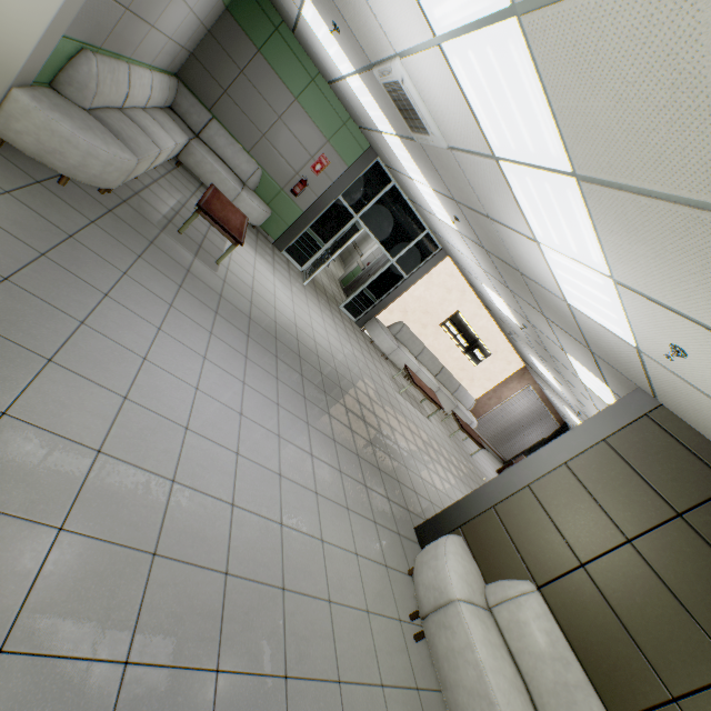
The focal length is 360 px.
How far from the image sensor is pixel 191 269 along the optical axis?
469 centimetres

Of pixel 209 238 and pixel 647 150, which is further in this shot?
pixel 209 238

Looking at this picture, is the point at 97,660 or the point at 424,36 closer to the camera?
the point at 97,660

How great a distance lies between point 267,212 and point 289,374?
4.88 m

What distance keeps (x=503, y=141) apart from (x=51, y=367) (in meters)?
3.61

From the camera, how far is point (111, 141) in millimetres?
3727

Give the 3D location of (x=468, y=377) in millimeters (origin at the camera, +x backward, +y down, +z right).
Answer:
(-13039, 795, 4136)

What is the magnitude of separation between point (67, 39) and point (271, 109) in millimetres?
4946

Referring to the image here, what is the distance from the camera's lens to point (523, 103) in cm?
223

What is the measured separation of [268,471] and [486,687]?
2.46 m

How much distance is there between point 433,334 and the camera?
1163 centimetres

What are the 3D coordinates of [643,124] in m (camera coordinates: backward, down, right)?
(-1.59, -1.03, 1.29)

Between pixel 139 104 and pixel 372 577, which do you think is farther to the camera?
pixel 139 104

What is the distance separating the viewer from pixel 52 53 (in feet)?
10.5

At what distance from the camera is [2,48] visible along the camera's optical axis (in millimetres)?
2840

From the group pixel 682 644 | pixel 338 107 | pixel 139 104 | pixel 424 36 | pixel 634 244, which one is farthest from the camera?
pixel 338 107

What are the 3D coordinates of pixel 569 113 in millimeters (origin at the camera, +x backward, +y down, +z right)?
(-1947, -1324, 1171)

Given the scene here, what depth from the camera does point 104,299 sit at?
121 inches

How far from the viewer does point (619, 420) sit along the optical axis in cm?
403

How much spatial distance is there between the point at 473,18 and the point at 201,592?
374cm

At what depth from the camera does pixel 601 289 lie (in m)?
3.14

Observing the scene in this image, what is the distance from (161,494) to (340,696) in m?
1.81

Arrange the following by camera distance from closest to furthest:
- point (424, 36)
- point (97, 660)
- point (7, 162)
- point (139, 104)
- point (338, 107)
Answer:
1. point (97, 660)
2. point (424, 36)
3. point (7, 162)
4. point (139, 104)
5. point (338, 107)
